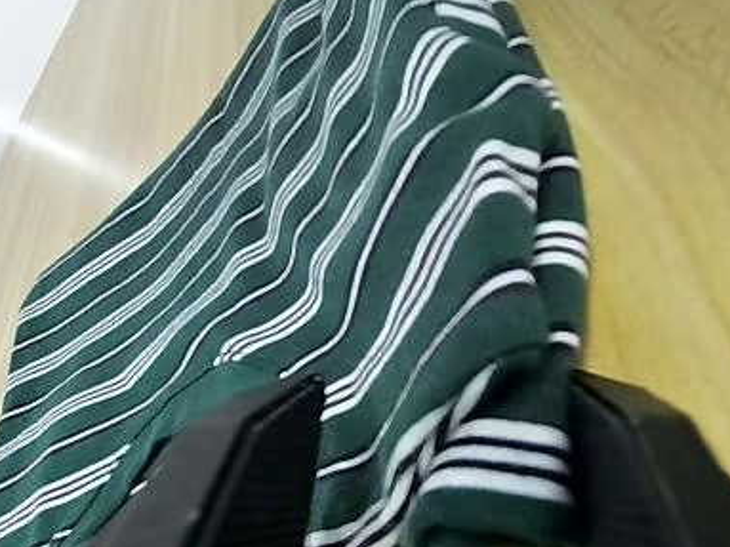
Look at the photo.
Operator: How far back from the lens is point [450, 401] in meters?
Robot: 0.096 m.
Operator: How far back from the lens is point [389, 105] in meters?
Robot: 0.160 m.
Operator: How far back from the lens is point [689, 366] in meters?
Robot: 0.093 m.
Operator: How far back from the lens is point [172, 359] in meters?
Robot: 0.231 m.
